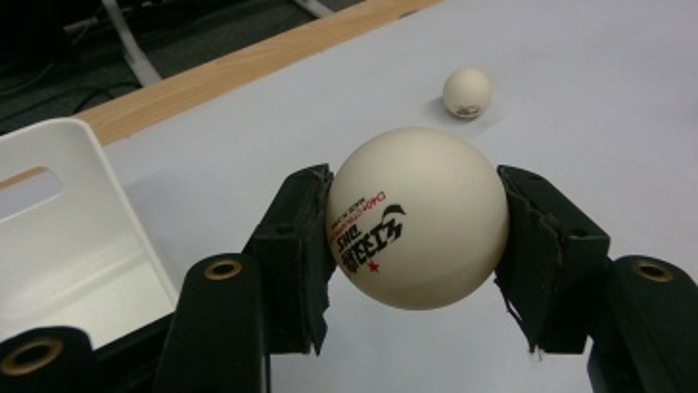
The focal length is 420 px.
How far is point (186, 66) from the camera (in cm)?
159.4
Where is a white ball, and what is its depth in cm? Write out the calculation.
Location: (468, 85)
Edge pixels: (450, 110), (485, 75)
Span in the image = sqrt((485 - 450)^2 + (110 - 75)^2) = 49 px
Physical span ≈ 3.9 cm
Distance = focal length * physical span / span in the image = 420 * 3.9 / 49 = 33.4 cm
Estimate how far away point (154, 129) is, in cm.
35.5
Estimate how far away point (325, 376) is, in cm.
21.6
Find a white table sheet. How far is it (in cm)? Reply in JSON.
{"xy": [631, 68], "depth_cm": 39.9}
